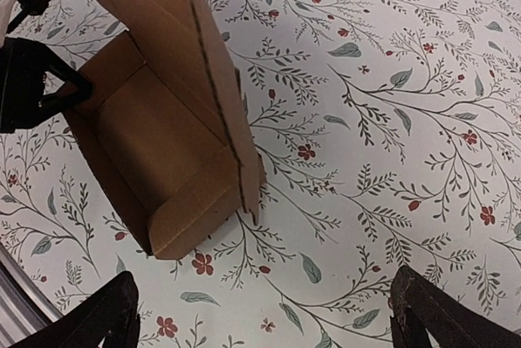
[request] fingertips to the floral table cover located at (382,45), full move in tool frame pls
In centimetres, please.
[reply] 12.6 centimeters to the right, then 5.4 centimeters up, then 23.0 centimeters forward.
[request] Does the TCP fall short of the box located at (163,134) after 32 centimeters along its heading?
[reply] No.
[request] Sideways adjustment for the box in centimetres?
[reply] 8.7 centimeters to the left.
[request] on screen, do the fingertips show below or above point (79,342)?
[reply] Above.
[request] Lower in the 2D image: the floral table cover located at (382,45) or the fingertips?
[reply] The fingertips.
